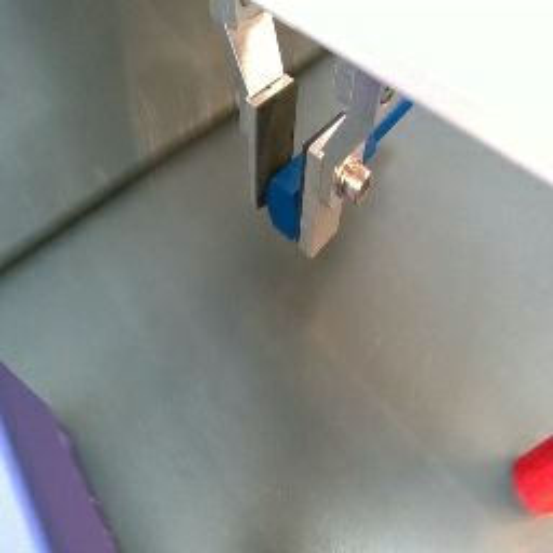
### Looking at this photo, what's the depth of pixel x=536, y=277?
roughly 16.5cm

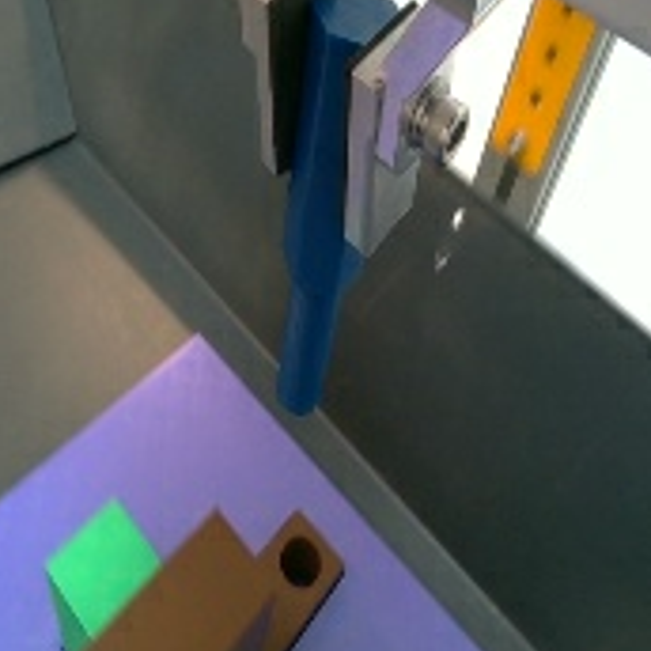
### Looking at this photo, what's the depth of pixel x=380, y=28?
roughly 12.5cm

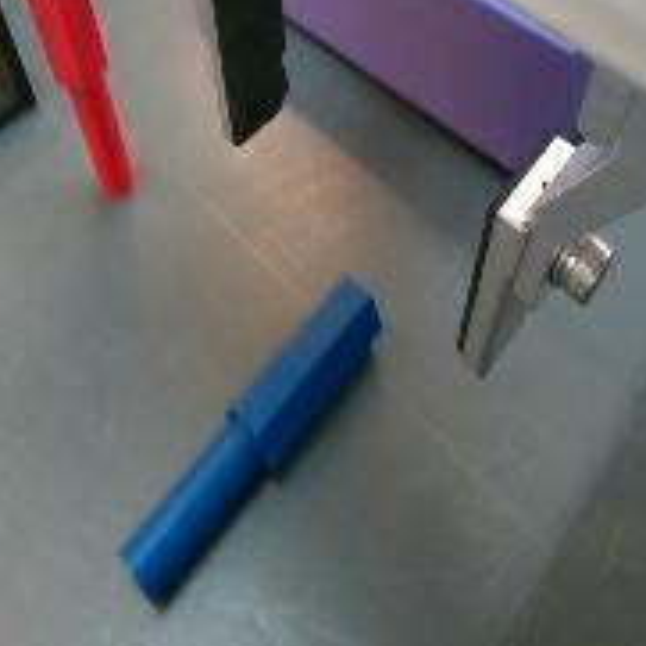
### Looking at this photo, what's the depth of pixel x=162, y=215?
roughly 23.9cm

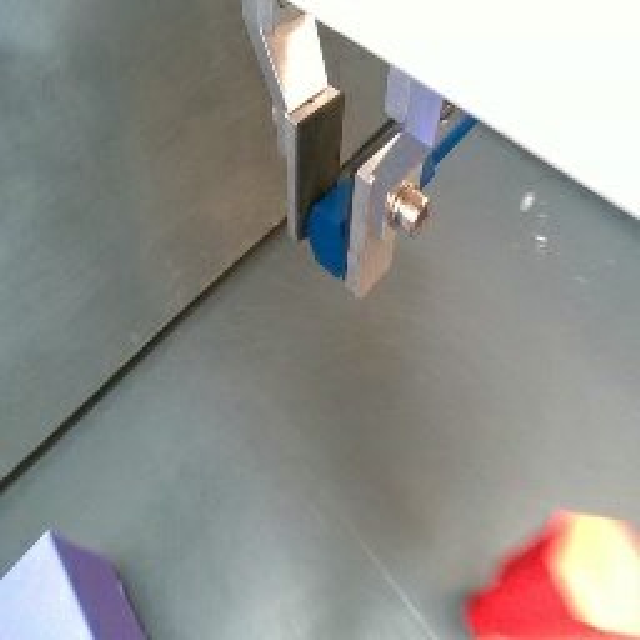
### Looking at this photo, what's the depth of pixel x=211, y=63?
roughly 25.1cm

